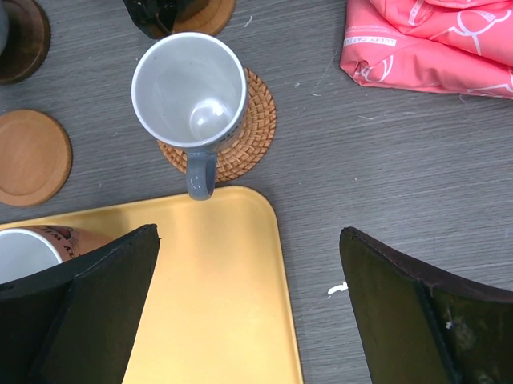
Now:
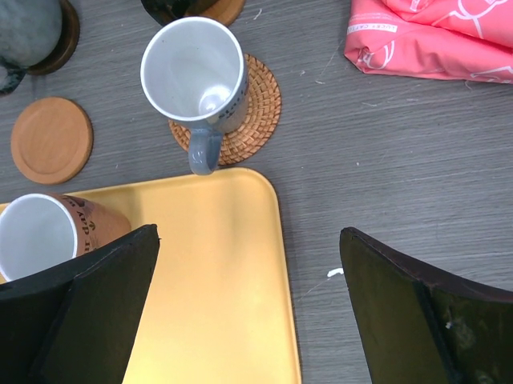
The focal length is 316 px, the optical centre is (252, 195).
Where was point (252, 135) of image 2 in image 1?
[247, 151]
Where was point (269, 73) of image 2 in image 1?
[263, 85]
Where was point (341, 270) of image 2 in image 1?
[341, 286]
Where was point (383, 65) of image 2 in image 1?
[381, 78]
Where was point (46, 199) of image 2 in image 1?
[24, 234]
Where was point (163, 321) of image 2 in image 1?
[158, 347]
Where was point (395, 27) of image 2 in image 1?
[394, 41]
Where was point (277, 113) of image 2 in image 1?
[273, 127]
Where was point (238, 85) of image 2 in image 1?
[241, 108]
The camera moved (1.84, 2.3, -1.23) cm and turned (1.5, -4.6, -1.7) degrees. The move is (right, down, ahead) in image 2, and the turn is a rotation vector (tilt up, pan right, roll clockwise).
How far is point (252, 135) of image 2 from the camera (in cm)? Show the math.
Same point in image 1: (247, 151)
Lens distortion: small
Without the rotation = (247, 151) rotated by (-1.5, 4.6, 1.7) degrees = (274, 160)
Disparity in y = 160 - 135 = 25 px
Pixels from centre = 160 - 195 = -35 px
Depth = (focal length * move down - pixels from centre * move ahead) / disparity = (316 * 2.3 - (-35) * (-1.23)) / 25 = (726.8 - 43.05) / 25 = 683.75 / 25 = 27.4 cm
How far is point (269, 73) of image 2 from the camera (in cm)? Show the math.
Same point in image 1: (263, 85)
Lens distortion: small
Without the rotation = (263, 85) rotated by (-1.5, 4.6, 1.7) degrees = (291, 94)
Disparity in x = 291 - 269 = 22 px
Pixels from centre = 291 - 252 = 39 px
Depth = (focal length * move right - pixels from centre * move ahead) / disparity = (316 * 1.84 - 39 * (-1.23)) / 22 = (581.44 - (-47.97)) / 22 = 629.41 / 22 = 28.6 cm
